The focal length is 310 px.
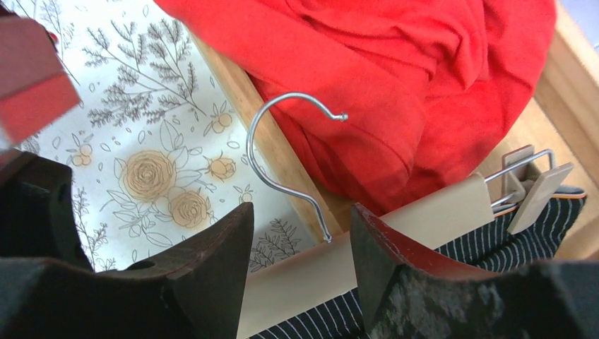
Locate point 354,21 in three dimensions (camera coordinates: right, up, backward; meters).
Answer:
(0.033, 0.097, -0.194)

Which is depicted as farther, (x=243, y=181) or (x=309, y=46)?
(x=243, y=181)

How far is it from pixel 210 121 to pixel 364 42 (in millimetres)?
129

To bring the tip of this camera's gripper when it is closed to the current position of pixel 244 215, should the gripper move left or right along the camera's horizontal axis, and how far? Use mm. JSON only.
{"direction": "left", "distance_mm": 22}

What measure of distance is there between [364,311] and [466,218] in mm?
88

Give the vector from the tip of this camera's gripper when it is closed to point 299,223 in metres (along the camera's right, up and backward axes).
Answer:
(-0.002, -0.021, -0.085)

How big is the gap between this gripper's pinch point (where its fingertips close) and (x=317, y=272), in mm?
31

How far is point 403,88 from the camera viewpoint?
0.657 ft

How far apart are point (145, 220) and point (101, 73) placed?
0.123 meters

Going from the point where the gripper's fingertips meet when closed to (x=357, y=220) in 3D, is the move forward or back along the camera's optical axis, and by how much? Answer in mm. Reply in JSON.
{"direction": "back", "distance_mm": 27}

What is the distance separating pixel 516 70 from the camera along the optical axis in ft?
0.727

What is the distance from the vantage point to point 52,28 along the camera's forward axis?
244 mm

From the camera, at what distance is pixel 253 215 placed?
141mm

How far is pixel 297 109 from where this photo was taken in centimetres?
19.9

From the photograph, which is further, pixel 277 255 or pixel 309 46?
pixel 277 255

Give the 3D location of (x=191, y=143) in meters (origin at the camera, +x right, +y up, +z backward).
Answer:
(-0.087, 0.023, -0.238)

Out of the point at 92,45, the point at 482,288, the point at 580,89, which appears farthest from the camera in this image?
the point at 92,45

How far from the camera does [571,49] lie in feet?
0.700

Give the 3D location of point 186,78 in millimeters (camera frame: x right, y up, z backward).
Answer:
(-93, 77, -245)

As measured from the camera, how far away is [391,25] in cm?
19.3

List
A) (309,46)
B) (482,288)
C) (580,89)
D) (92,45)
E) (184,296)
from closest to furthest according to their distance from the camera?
(482,288) < (184,296) < (309,46) < (580,89) < (92,45)

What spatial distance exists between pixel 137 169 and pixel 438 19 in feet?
0.781

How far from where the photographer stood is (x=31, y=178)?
11.3cm

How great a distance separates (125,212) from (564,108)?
34.8 centimetres

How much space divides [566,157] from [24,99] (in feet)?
1.096

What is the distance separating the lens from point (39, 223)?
116 millimetres

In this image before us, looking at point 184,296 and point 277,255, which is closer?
point 184,296
